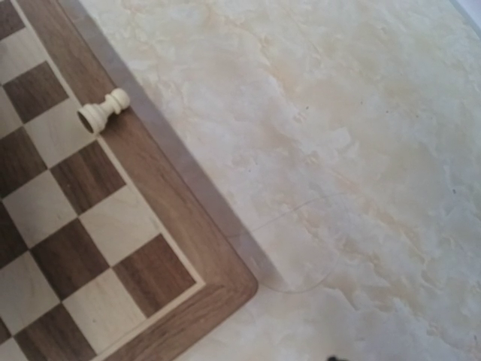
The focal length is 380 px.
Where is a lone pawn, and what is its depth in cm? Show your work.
Location: (104, 110)
Edge pixels: (85, 125), (122, 90)
Apparent size = sqrt((122 - 85)^2 + (125 - 90)^2) = 51 px
Actual size: about 2.7 cm
Distance = focal length * actual size / apparent size = 380 * 2.7 / 51 = 20.1 cm
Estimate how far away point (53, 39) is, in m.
0.210
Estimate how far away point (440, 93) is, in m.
0.282
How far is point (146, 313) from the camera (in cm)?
17.6
